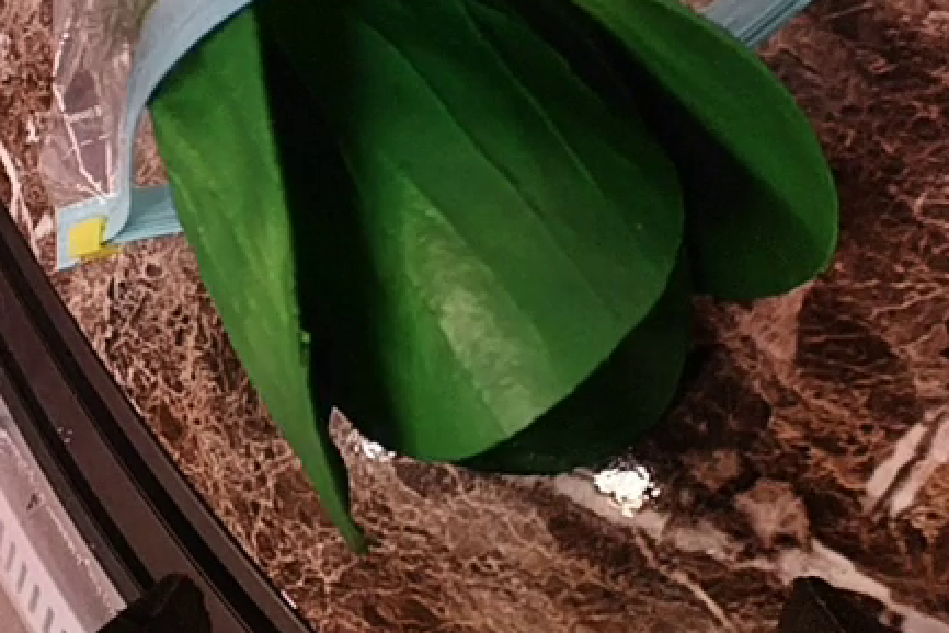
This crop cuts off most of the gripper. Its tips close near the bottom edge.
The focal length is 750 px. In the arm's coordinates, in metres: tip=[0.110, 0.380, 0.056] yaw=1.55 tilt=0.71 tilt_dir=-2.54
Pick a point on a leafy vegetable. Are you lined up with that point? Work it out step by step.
Leafy vegetable: at (467, 202)
Going straight down, the gripper lands at: (607, 541)
Gap right in the image ≈ 0.007 m (as if seen from straight overhead; perspective puts the point's pixel left of the landing spot)
Gap up in the image ≈ 0.054 m
Image right, in the arm's axes = (cos(yaw), sin(yaw)) = (cos(1.55), sin(1.55)) = (0.021, 1.000)
Image up, in the arm's axes = (-sin(yaw), cos(yaw)) = (-1.000, 0.021)
Move = gap right * image right + gap up * image up = 0.007 * (0.021, 1.000) + 0.054 * (-1.000, 0.021) = (-0.054, 0.008) m
New position = tip + move = (0.110, 0.380) + (-0.054, 0.008) = (0.056, 0.388) m
Length of the move = sqrt((-0.054)^2 + 0.008^2) = 0.055 m
Lined up (within 0.02 m)? 0.055 >= 0.02, so no
